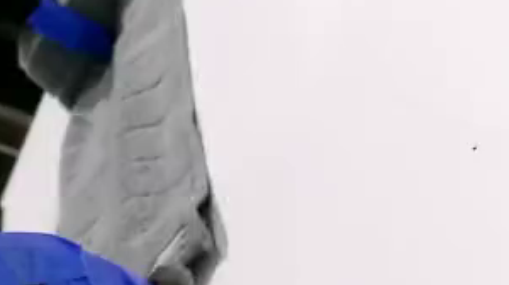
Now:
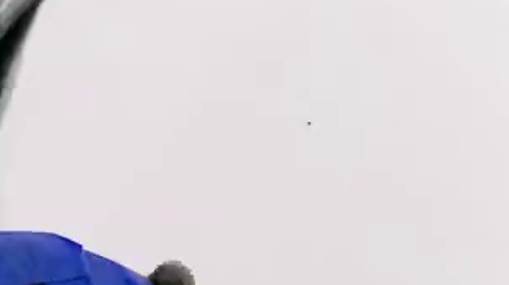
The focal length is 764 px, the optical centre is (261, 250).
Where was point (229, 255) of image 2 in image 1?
out of view
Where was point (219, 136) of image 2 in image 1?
[383, 176]
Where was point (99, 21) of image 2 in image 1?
[253, 89]
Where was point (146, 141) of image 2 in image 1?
[306, 195]
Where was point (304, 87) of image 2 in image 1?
[475, 107]
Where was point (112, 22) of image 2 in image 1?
[266, 88]
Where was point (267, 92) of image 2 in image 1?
[432, 121]
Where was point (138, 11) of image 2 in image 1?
[291, 71]
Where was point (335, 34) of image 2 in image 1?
[506, 46]
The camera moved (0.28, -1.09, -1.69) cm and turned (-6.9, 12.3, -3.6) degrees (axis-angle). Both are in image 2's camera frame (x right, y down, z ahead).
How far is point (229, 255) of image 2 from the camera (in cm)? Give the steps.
In image 1: out of view, so can't triangulate
Estimated depth ≈ 20.0 cm
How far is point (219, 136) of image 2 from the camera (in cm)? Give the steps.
In image 1: (383, 176)
Lens distortion: small
Without the rotation = (383, 176) rotated by (6.9, -12.3, 3.6) degrees = (226, 85)
Shift in y = 85 - 136 = -51 px
Pixels from centre = 85 - 250 = -165 px
Depth = (focal length · move down - pixels from centre · move ahead) / shift = (764 · (-1.09) - (-165) · (-1.69)) / (-51) = (-832.76 - 278.85) / (-51) = -1111.61 / (-51) = 21.8 cm
